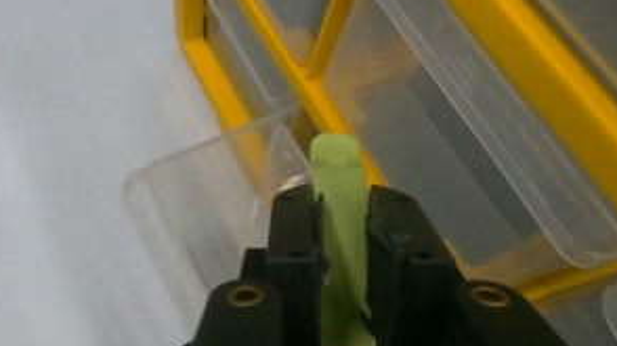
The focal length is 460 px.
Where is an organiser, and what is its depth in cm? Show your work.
Pixel: (460, 145)
Edge pixels: (350, 11), (559, 268)
Span in the image = √((559 − 350)² + (268 − 11)²) = 331 px
Physical span ≈ 11.6 cm
Depth = focal length × physical span / span in the image = 460 × 11.6 / 331 = 16.1 cm
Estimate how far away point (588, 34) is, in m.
0.10
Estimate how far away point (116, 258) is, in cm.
27.6
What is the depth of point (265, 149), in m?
0.22
